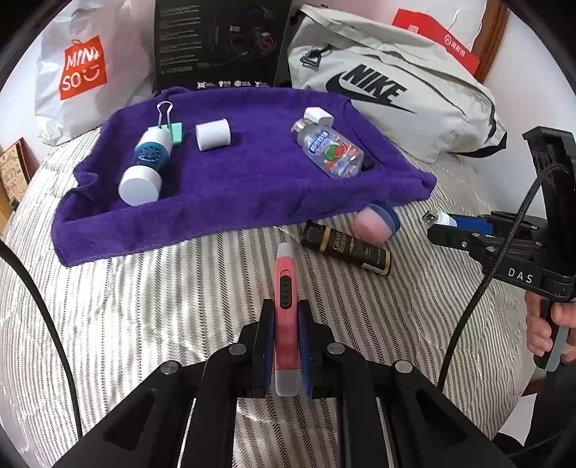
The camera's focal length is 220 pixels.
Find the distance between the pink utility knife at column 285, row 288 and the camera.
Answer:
Looks like 117 millimetres.
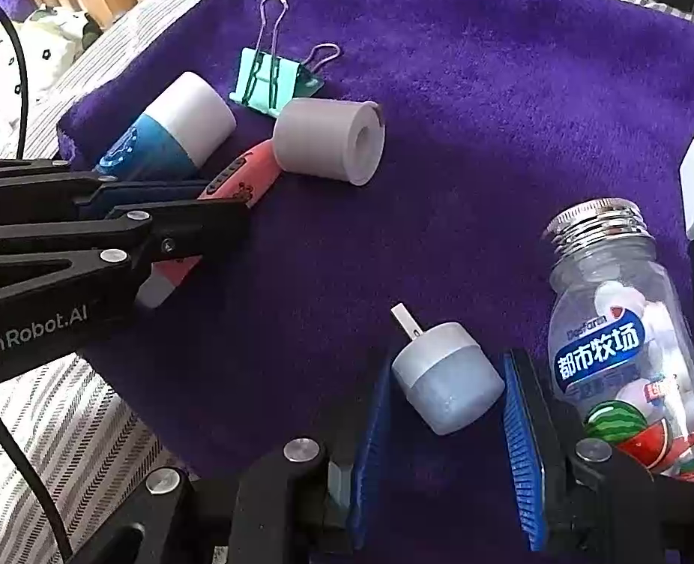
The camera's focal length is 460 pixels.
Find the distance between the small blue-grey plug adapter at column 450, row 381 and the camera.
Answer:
Looks like 106 millimetres.
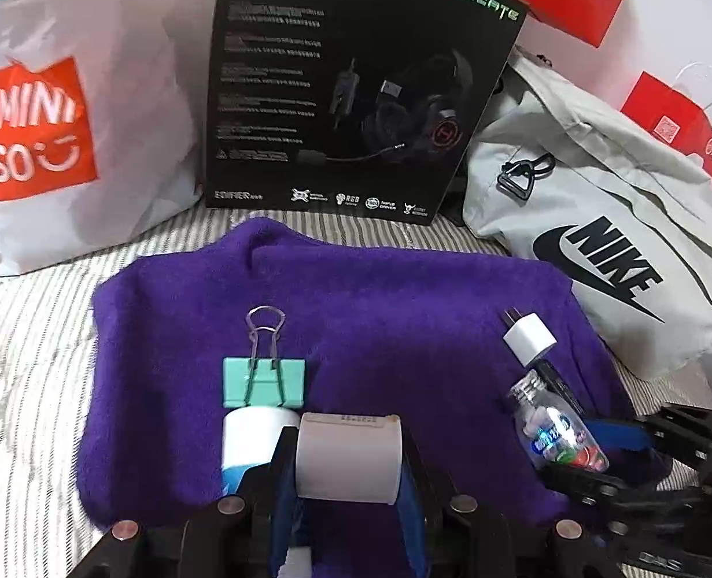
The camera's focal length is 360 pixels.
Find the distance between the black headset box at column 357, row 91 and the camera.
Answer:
Looks like 228 millimetres.
